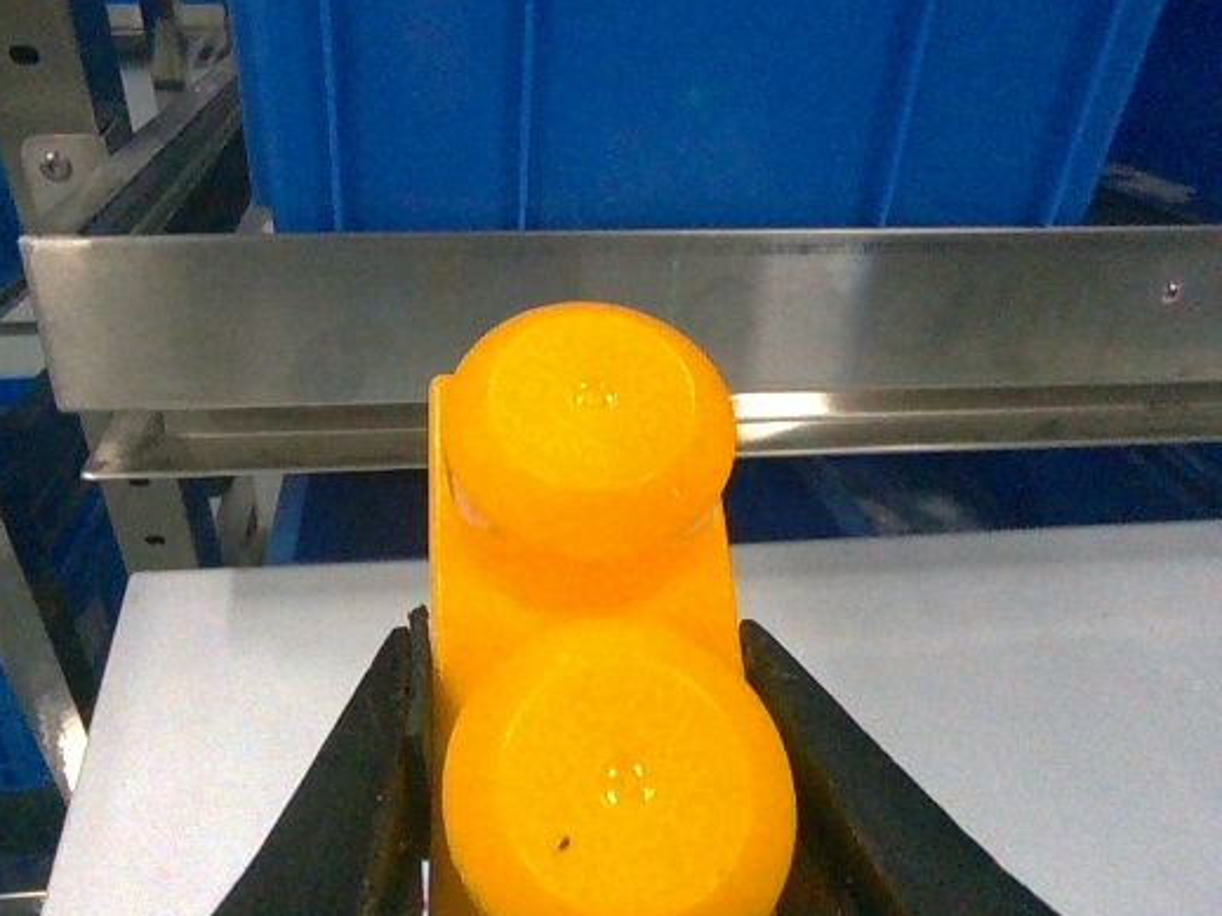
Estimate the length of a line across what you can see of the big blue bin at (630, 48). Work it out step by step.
True size ≈ 31.6 cm
Endpoints: (236, 48), (1145, 48)
Size in the image = 1145 - 236 = 909 px
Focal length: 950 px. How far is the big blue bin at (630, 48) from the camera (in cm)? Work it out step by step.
Distance = focal length × true size / size in the image = 950 × 31.6 / 909 = 33.0 cm
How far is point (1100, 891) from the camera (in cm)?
34.2
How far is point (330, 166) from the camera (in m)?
0.33
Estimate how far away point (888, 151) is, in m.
0.34
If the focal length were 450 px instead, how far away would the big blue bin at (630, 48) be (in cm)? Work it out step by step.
Distance = focal length × true size / size in the image = 450 × 31.6 / 909 = 15.6 cm
